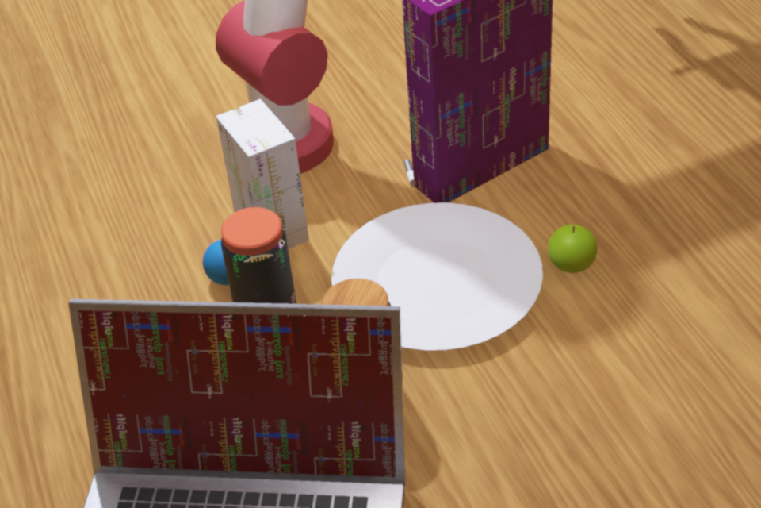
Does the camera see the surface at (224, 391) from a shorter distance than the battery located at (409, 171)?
Yes.
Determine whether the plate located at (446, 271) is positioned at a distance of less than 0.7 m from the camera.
No.
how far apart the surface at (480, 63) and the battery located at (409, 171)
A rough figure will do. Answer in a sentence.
The Euclidean distance from the surface at (480, 63) to the battery located at (409, 171) measures 0.2 m.
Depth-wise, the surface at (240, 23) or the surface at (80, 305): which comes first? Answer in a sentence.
Checking the surface at (240, 23) against the surface at (80, 305), the one with less depth is the surface at (80, 305).
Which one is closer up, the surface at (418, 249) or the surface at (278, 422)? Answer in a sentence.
For the surface at (418, 249) versus the surface at (278, 422), closer to the camera is the surface at (278, 422).
